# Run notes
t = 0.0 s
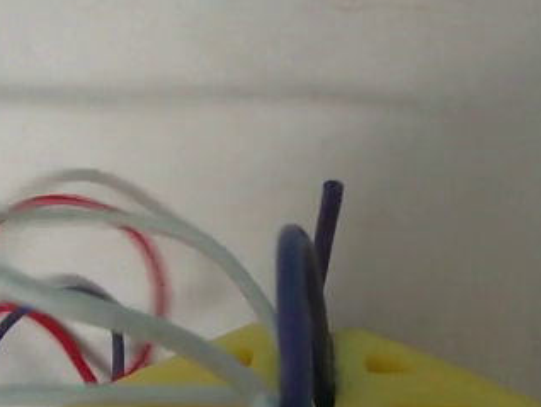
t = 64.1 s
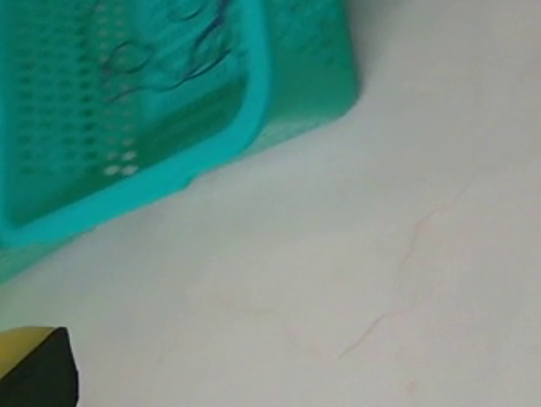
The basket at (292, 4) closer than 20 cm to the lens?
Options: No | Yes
No
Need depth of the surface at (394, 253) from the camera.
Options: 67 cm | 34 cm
34 cm
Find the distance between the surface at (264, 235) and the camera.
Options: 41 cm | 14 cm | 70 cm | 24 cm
41 cm
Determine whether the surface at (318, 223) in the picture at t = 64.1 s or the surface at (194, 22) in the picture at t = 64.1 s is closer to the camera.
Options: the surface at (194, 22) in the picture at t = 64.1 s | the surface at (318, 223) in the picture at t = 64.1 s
the surface at (318, 223) in the picture at t = 64.1 s
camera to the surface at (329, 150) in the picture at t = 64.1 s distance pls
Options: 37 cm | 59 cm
37 cm
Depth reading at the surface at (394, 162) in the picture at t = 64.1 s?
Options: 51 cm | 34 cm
34 cm
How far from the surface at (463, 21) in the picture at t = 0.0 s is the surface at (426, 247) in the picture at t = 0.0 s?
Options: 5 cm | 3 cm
3 cm
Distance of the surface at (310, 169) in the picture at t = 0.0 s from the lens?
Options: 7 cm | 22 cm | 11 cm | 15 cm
11 cm
